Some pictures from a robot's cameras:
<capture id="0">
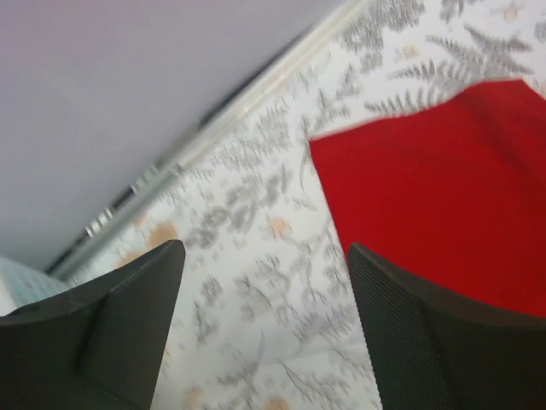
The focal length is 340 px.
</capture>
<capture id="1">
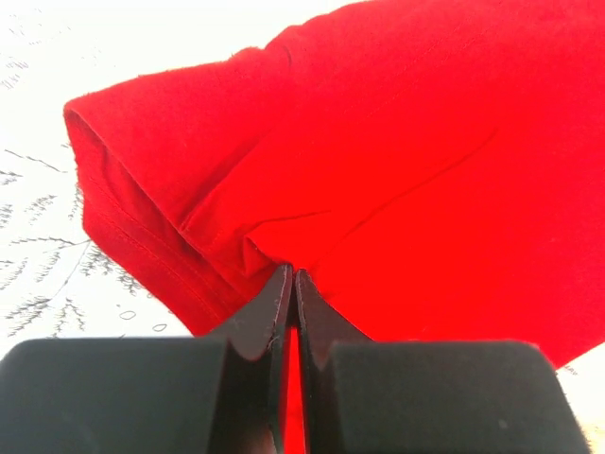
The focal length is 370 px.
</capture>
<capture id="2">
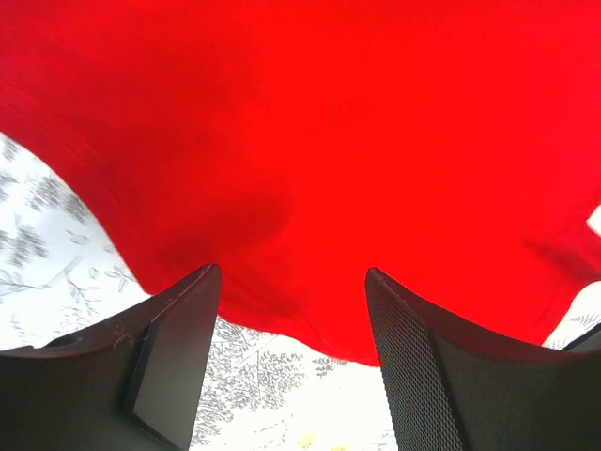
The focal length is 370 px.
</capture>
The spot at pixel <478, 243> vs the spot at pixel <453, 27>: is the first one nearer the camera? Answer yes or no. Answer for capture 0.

yes

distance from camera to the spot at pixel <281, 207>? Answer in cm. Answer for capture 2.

Depth: 20.6 centimeters.

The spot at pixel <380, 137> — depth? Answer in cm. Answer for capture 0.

Its depth is about 25.2 centimeters.

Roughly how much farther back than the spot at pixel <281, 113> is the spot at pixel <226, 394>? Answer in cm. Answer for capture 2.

Looks like 7.1 centimeters.

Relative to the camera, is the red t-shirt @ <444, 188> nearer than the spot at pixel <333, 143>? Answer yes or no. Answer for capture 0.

yes

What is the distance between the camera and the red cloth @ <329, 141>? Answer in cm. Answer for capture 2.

About 19.7 centimeters from the camera.

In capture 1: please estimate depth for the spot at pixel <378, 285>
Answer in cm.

That's 17.5 centimeters.

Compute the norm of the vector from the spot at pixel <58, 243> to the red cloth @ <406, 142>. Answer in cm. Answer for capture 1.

About 15.6 centimeters, straight-line.

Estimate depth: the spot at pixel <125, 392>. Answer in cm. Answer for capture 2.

I'd estimate 6.9 centimeters.

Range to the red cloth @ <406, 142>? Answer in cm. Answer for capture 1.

The depth is 16.0 centimeters.

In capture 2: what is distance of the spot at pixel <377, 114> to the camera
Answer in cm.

Somewhere near 19.8 centimeters.

